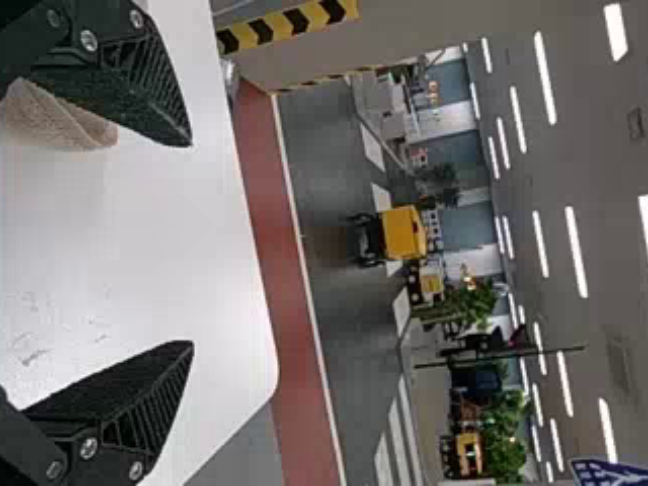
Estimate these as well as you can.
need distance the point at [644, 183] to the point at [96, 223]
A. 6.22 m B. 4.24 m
B. 4.24 m
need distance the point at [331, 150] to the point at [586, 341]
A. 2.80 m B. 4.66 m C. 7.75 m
B. 4.66 m
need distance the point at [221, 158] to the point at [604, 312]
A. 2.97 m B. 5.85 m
B. 5.85 m
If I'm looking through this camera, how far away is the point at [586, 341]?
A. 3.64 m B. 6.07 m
B. 6.07 m
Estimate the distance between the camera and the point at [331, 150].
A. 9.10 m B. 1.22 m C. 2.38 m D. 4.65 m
D. 4.65 m
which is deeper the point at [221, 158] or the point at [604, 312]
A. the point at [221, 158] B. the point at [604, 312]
B. the point at [604, 312]
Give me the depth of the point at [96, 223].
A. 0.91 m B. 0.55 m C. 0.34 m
C. 0.34 m
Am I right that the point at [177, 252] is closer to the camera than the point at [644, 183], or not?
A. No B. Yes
B. Yes
